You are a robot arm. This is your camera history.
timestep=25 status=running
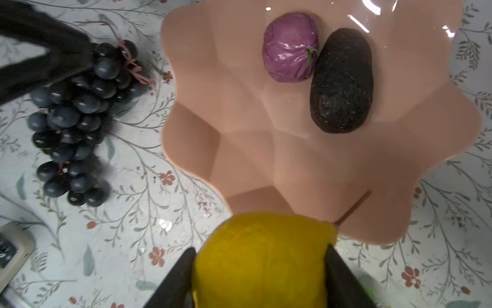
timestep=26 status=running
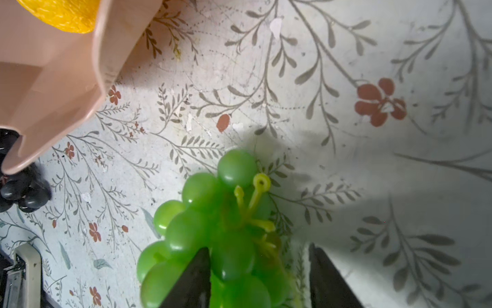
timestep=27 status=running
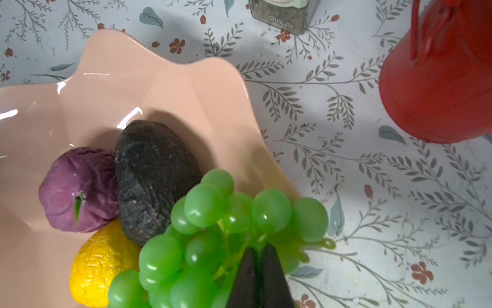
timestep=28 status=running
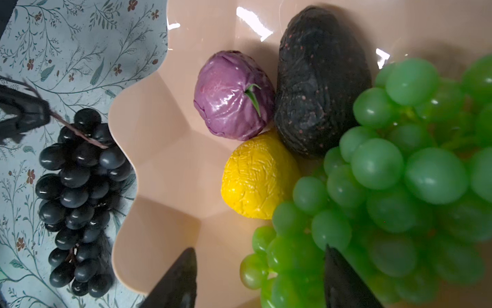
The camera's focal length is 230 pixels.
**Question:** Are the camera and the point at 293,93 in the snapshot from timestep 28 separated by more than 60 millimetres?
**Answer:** yes

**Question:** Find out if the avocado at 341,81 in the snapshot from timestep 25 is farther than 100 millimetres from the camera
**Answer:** yes

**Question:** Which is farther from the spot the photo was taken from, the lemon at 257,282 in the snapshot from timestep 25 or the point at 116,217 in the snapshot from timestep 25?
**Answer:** the point at 116,217 in the snapshot from timestep 25

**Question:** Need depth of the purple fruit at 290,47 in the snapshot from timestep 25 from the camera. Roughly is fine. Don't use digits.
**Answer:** one hundred eighty-four millimetres

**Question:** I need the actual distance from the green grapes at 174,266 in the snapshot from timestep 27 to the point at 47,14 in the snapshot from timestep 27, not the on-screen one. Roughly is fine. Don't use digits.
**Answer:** three hundred fifteen millimetres

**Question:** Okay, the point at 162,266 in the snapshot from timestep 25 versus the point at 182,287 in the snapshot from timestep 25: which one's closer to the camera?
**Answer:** the point at 182,287 in the snapshot from timestep 25

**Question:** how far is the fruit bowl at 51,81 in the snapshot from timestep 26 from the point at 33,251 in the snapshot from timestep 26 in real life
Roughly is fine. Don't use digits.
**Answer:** two hundred thirty-six millimetres

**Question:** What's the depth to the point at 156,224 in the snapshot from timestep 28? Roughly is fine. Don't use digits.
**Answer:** one hundred sixty-six millimetres

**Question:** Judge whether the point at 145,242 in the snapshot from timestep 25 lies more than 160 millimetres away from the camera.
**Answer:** yes

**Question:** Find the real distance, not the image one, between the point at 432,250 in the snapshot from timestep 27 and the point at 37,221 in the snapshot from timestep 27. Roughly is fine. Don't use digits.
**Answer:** three hundred nine millimetres

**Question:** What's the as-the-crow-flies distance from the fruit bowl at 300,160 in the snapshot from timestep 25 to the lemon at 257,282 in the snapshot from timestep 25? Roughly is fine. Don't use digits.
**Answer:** one hundred fifty-nine millimetres

